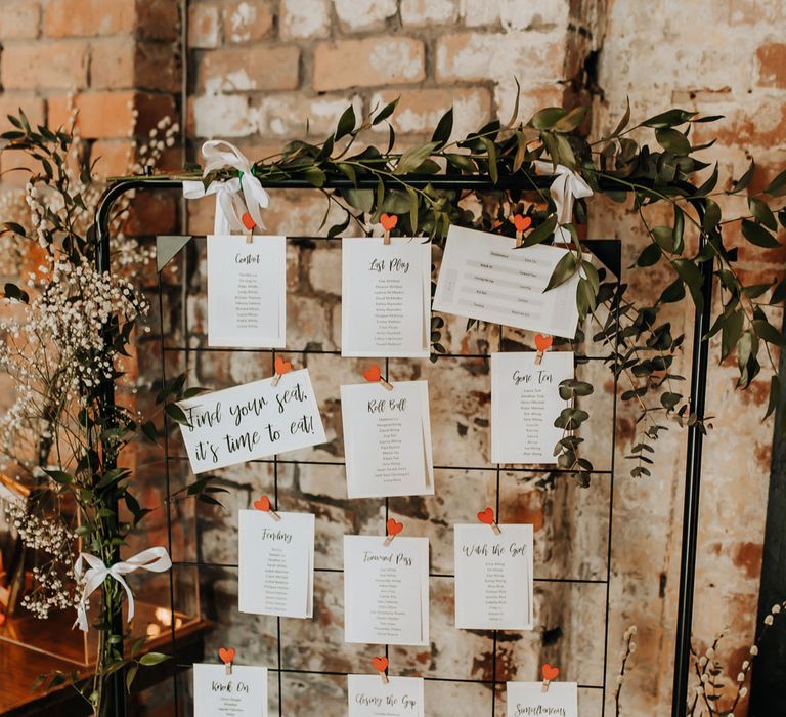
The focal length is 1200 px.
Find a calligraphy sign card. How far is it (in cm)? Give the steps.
Location: (251, 422)
Opposite edges: (183, 439), (316, 405)
Apparent span = √((316 - 183)² + (439 - 405)²) = 137 px
True span ≈ 17.9 cm
Distance = focal length · true span / apparent span = 1200 · 17.9 / 137 = 156.8 cm
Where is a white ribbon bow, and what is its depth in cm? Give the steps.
Location: (116, 572)
Opposite edges: (79, 598), (166, 550)
Apparent span = √((166 - 79)² + (598 - 550)²) = 99 px
True span ≈ 12.9 cm
Distance = focal length · true span / apparent span = 1200 · 12.9 / 99 = 156.4 cm
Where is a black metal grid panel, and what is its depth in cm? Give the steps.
Location: (386, 503)
Opposite edges: (165, 470), (611, 548)
Apparent span = √((611 - 165)² + (548 - 470)²) = 453 px
True span ≈ 62.3 cm
Distance = focal length · true span / apparent span = 1200 · 62.3 / 453 = 165.0 cm
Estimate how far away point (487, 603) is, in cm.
156.6
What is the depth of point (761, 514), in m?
1.638
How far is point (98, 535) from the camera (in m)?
1.567
